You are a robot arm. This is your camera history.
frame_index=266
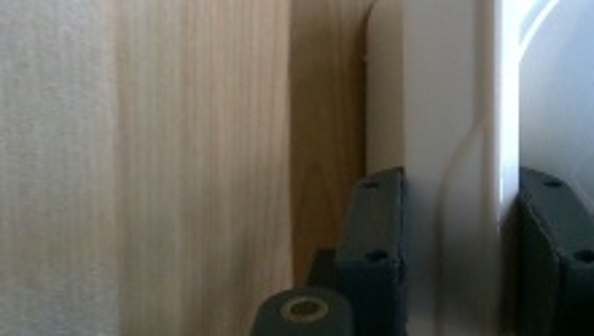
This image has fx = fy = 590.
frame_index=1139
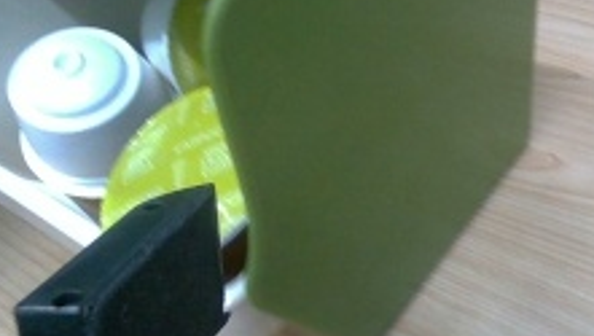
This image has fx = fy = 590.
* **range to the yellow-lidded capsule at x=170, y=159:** 15.6 centimeters
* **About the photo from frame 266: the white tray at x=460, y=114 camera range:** 8.6 centimeters
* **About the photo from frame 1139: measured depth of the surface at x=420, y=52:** 14.8 centimeters
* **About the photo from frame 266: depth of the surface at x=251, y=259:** 12.5 centimeters
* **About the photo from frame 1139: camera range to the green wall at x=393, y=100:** 14.6 centimeters
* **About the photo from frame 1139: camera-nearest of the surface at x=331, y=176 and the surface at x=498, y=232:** the surface at x=331, y=176
